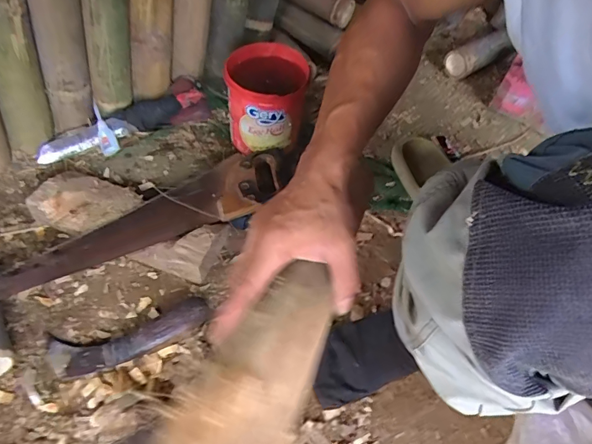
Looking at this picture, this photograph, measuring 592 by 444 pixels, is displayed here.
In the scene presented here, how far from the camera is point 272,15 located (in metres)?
0.908

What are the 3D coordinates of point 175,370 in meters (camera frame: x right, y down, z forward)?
(-0.162, 0.200, 0.582)

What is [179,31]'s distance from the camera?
0.813 m

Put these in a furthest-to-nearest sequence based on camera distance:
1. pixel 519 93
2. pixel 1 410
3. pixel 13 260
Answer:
pixel 519 93
pixel 13 260
pixel 1 410

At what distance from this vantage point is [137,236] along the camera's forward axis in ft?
2.058

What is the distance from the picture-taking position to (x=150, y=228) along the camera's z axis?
0.638m

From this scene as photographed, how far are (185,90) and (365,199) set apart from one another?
53.4 cm

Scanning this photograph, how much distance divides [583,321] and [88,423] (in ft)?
1.863

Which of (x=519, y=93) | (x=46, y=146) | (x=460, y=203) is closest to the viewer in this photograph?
(x=460, y=203)

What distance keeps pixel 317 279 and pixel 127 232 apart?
1.291 feet

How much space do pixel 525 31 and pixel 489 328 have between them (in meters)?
0.222

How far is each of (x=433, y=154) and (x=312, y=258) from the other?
542 millimetres

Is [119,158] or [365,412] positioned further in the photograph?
[119,158]

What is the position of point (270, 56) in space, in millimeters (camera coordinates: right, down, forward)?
(-45, -288, 754)

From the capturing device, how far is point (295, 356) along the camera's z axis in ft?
0.999

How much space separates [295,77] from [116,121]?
0.335 m

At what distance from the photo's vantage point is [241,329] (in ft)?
1.010

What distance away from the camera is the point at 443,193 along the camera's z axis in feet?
0.794

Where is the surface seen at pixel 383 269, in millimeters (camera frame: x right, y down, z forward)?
(142, 78, 699)

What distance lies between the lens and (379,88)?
0.406m

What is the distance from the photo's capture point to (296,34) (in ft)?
3.123

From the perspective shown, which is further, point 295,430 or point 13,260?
point 13,260
